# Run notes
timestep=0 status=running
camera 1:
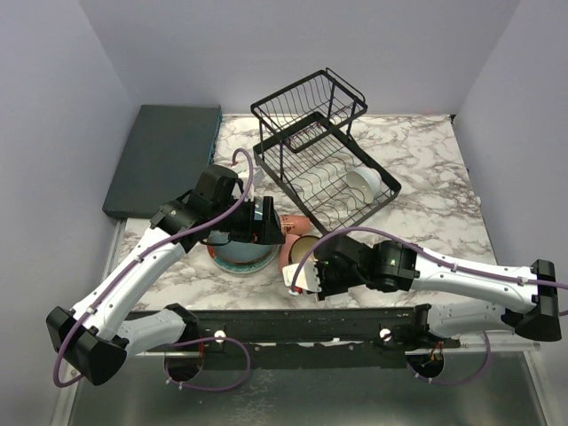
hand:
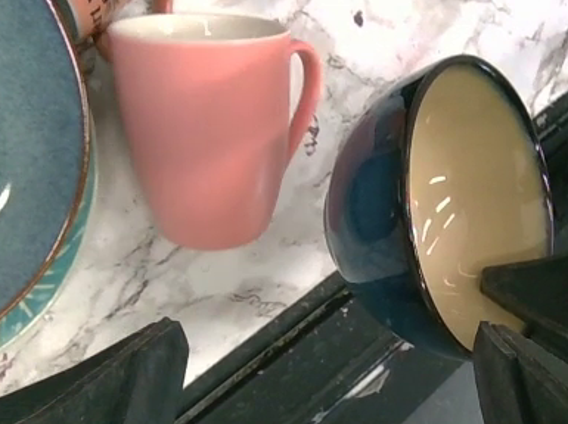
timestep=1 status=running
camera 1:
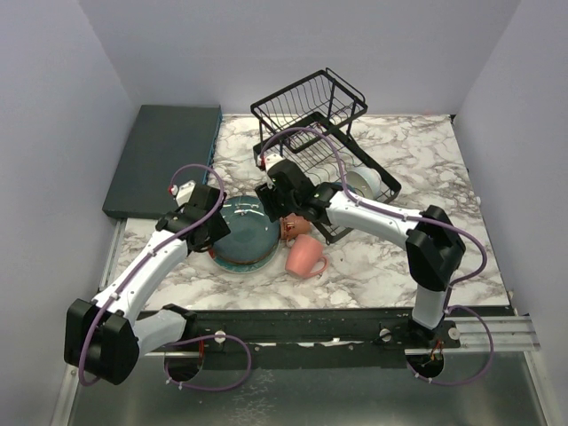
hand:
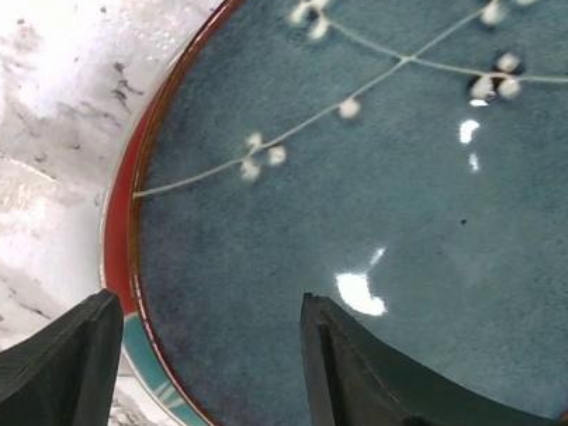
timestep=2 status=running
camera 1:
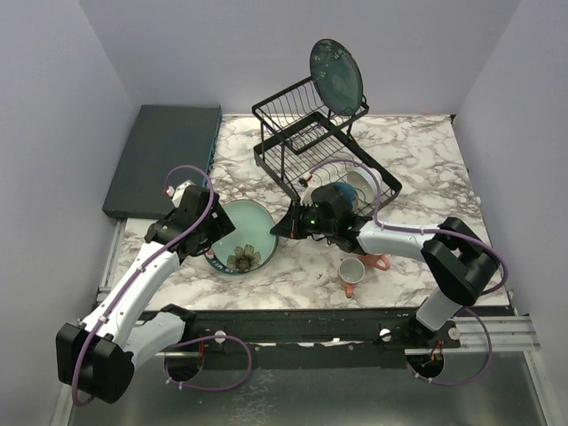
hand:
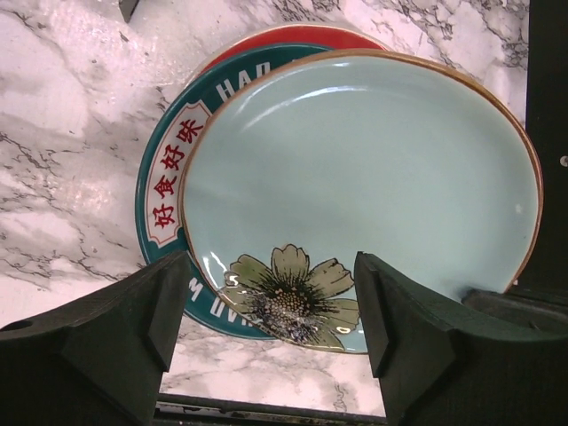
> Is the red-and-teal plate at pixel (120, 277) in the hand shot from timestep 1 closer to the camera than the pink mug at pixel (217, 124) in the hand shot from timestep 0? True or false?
True
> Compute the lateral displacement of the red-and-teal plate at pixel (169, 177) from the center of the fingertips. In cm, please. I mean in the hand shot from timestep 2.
Left 5.9 centimetres
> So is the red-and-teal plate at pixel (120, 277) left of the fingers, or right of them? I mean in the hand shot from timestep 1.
Left
